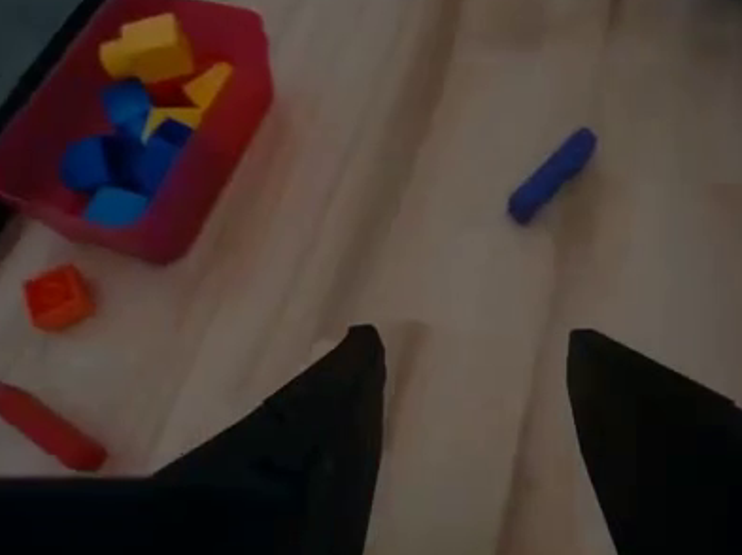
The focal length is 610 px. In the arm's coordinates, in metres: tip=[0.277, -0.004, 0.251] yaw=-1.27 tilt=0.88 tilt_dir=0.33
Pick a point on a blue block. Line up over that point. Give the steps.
Blue block: pixel (569, 157)
Spot straight below the gripper: (465, 532)
Offset right in the image ~ 0.076 m
Offset up in the image ~ 0.227 m
Image right, in the arm's axes = (cos(yaw), sin(yaw)) = (cos(-1.27), sin(-1.27)) = (0.296, -0.955)
Image up, in the arm's axes = (-sin(yaw), cos(yaw)) = (0.955, 0.296)
Move = offset right * image right + offset up * image up = 0.076 * (0.296, -0.955) + 0.227 * (0.955, 0.296) = (0.239, -0.005) m
Target = tip + move = (0.277, -0.004) + (0.239, -0.005) = (0.516, -0.009) m
Length of the move = sqrt(0.239**2 + (-0.005)**2) = 0.239 m
Lined up already (within 0.02 m)? 0.239 >= 0.02, so no
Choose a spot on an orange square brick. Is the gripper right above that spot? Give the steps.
Orange square brick: pixel (57, 289)
Spot straight below the gripper: (465, 532)
Offset right in the image ~ -0.259 m
Offset up in the image ~ 0.142 m
Image right, in the arm's axes = (cos(yaw), sin(yaw)) = (cos(-1.27), sin(-1.27)) = (0.296, -0.955)
Image up, in the arm's axes = (-sin(yaw), cos(yaw)) = (0.955, 0.296)
Move = offset right * image right + offset up * image up = -0.259 * (0.296, -0.955) + 0.142 * (0.955, 0.296) = (0.059, 0.289) m
Target = tip + move = (0.277, -0.004) + (0.059, 0.289) = (0.336, 0.285) m
Length of the move = sqrt(0.059**2 + 0.289**2) = 0.295 m
Lined up (within 0.02 m)? 0.295 >= 0.02, so no
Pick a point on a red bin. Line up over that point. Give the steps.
Red bin: pixel (61, 116)
Spot straight below the gripper: (465, 532)
Offset right in the image ~ -0.275 m
Offset up in the image ~ 0.261 m
Image right, in the arm's axes = (cos(yaw), sin(yaw)) = (cos(-1.27), sin(-1.27)) = (0.296, -0.955)
Image up, in the arm's axes = (-sin(yaw), cos(yaw)) = (0.955, 0.296)
Move = offset right * image right + offset up * image up = -0.275 * (0.296, -0.955) + 0.261 * (0.955, 0.296) = (0.168, 0.340) m
Target = tip + move = (0.277, -0.004) + (0.168, 0.340) = (0.445, 0.336) m
Length of the move = sqrt(0.168**2 + 0.340**2) = 0.379 m
Lined up already (within 0.02 m)? 0.379 >= 0.02, so no
